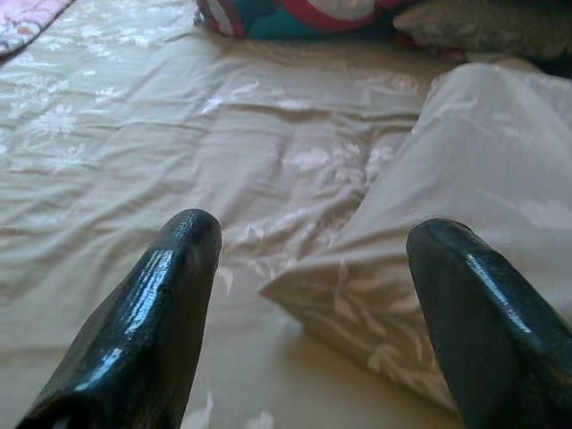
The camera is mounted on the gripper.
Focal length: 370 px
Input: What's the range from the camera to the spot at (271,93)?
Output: about 69.8 centimetres
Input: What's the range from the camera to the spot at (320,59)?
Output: about 79.9 centimetres
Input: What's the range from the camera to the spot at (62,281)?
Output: about 40.1 centimetres
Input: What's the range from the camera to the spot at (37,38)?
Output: about 73.7 centimetres
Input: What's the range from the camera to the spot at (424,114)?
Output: about 58.7 centimetres
